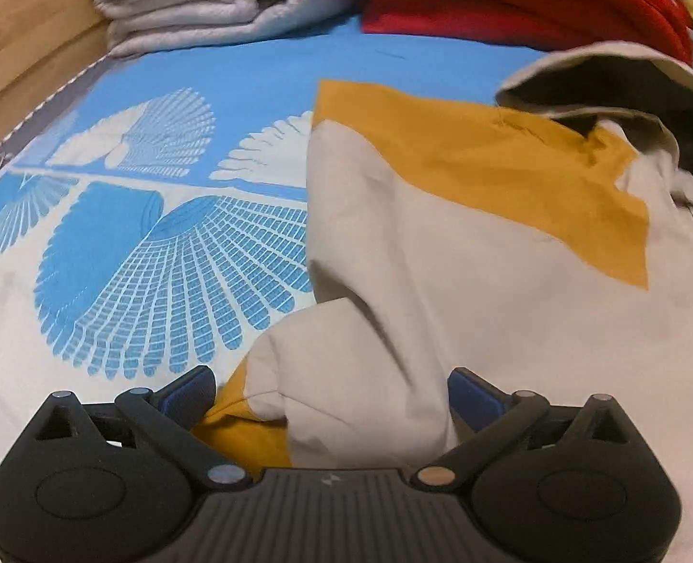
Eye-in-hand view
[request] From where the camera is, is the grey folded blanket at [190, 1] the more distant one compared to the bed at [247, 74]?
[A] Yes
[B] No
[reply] A
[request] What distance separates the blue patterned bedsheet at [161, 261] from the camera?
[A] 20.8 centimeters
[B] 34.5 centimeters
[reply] A
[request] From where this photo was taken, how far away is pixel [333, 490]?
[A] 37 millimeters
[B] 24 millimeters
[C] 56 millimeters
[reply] C
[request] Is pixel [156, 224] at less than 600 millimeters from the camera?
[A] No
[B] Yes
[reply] B
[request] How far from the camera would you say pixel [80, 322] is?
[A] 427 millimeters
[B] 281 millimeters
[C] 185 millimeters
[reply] C
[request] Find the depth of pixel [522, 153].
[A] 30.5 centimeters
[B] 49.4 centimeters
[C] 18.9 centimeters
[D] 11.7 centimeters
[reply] C
